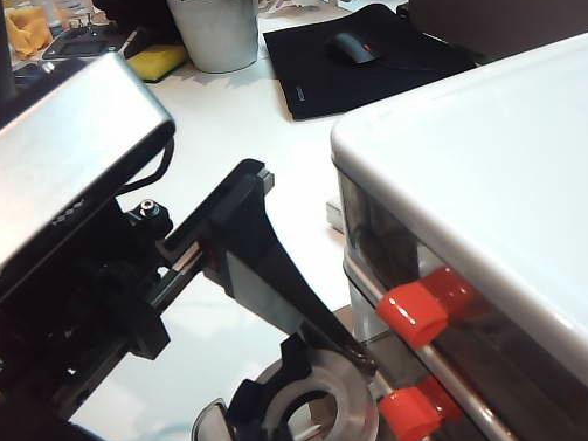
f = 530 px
For pixel (567,83) and pixel (514,201), whose distance to the camera is larger?
[1] pixel (567,83)
[2] pixel (514,201)
1
the depth at pixel (196,288)?
[1] 489 mm
[2] 269 mm
[3] 887 mm
1
I want to know how far pixel (547,387) is from the camera.
[1] 164 mm
[2] 114 mm
2
Going by depth from the camera, is pixel (509,100) the nearer one relative to pixel (212,387)?
[1] Yes
[2] No
1
Compute the depth of pixel (149,284) in camera coordinates.
[1] 105 mm
[2] 56 mm
[3] 197 mm
[4] 371 mm
3
how far away is pixel (514,201) from pixel (196,288)
[1] 391 mm
[2] 184 mm
1
What's the as-the-crow-flies distance from pixel (547,387) to pixel (509,100)?
[1] 57 mm
[2] 99 mm
2
